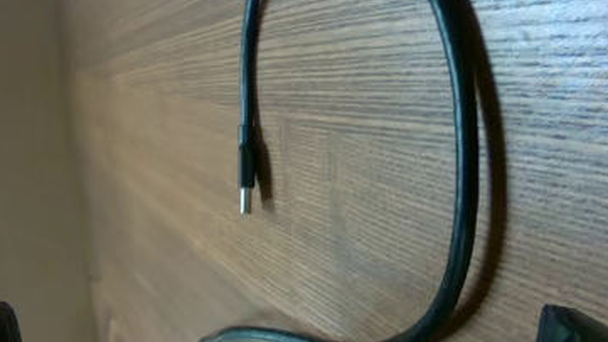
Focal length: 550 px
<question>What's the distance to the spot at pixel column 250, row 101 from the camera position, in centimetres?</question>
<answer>24.7</answer>
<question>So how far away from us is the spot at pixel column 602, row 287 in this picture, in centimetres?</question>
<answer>12.1</answer>
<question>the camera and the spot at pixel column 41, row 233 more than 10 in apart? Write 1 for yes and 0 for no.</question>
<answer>1</answer>
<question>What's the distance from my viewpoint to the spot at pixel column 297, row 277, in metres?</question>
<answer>0.242</answer>
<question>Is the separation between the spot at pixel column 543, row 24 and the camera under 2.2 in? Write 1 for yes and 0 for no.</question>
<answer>0</answer>
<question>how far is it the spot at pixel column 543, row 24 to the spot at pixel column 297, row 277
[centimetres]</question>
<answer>15.5</answer>
